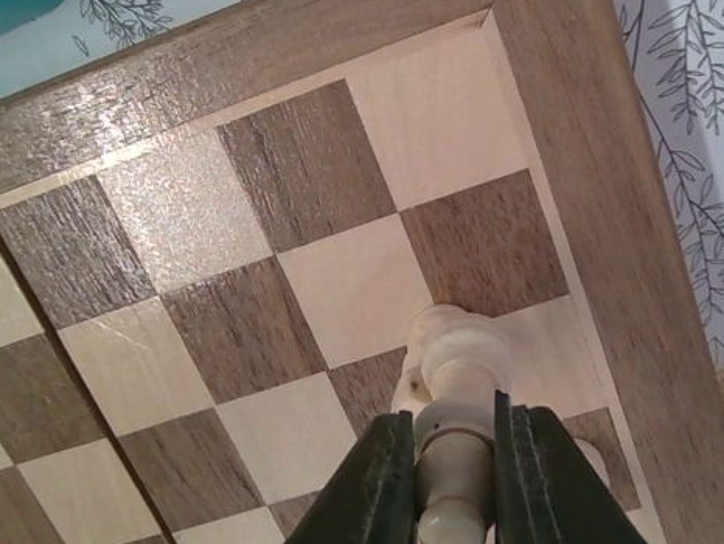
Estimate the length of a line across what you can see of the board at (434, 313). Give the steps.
Real span ≈ 14.2 cm
Edge pixels: (118, 437), (671, 221)
Span in the image = √((671 - 118)² + (437 - 221)²) = 594 px
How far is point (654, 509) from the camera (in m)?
0.17
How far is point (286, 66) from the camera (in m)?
0.14
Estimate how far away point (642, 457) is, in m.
0.16
